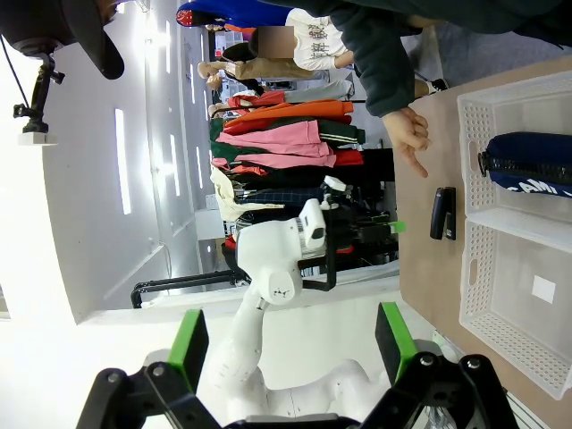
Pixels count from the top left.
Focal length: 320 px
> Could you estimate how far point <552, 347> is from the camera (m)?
0.37 m.
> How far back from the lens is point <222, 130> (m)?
1.87 m.
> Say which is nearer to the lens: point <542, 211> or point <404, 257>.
Point <542, 211>.
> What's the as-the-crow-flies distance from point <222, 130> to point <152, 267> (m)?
2.29 m.
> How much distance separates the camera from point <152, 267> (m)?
3.50 m.
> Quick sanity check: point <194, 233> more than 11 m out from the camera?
No.
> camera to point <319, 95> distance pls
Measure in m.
3.54 m.
